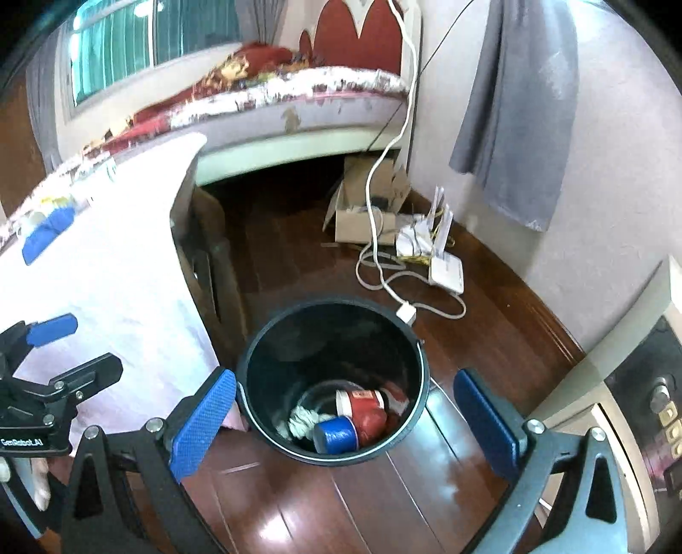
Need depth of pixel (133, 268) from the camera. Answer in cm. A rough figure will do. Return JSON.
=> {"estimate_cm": 19}
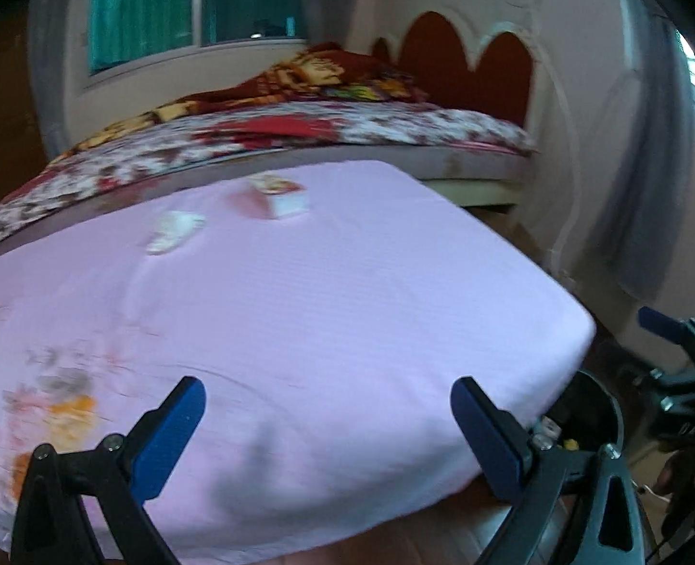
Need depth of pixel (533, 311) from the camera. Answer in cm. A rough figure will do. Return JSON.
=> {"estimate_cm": 26}
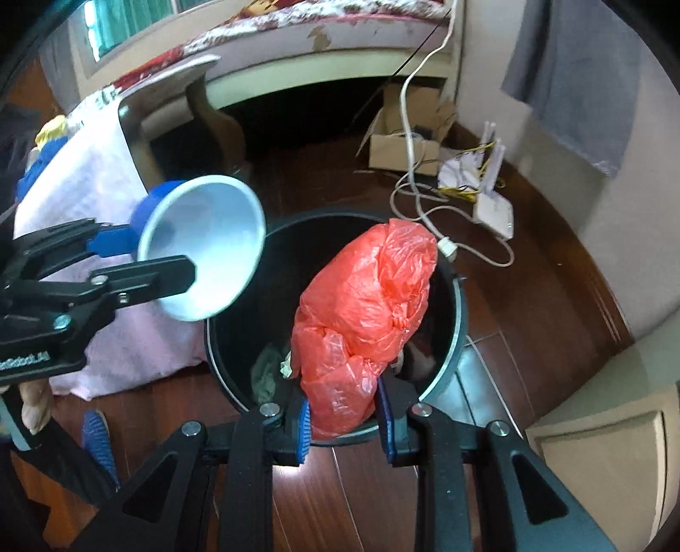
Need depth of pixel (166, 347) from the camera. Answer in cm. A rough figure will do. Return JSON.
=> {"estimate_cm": 32}
